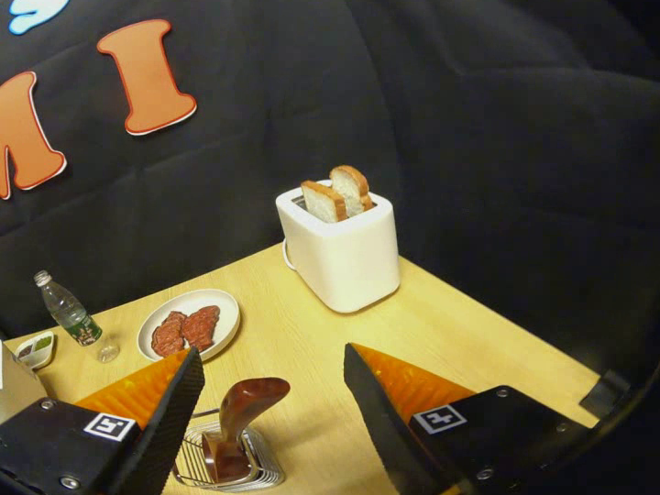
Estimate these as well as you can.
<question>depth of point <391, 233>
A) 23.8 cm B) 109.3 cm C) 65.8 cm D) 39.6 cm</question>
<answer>D</answer>
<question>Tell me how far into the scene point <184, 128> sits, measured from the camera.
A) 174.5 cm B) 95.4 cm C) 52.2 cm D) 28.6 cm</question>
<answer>C</answer>
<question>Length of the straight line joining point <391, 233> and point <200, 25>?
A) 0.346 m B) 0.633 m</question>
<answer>B</answer>
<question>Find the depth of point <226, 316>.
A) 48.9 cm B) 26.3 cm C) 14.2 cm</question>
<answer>A</answer>
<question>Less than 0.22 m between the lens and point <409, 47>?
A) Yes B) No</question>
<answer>B</answer>
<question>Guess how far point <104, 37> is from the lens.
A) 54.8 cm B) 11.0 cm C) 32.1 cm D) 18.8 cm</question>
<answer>C</answer>
